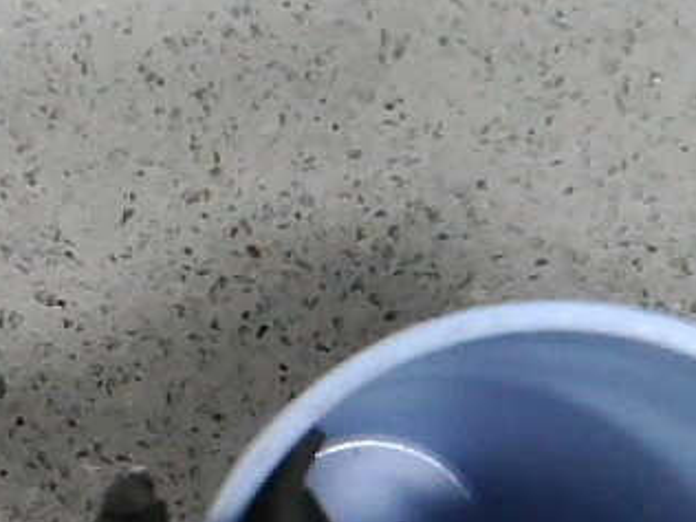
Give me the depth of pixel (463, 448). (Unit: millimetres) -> 195 mm
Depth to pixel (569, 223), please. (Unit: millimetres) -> 224 mm
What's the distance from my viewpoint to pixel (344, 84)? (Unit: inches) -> 8.8 in
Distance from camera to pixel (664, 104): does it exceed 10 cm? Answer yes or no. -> yes
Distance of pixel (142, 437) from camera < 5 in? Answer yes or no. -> no
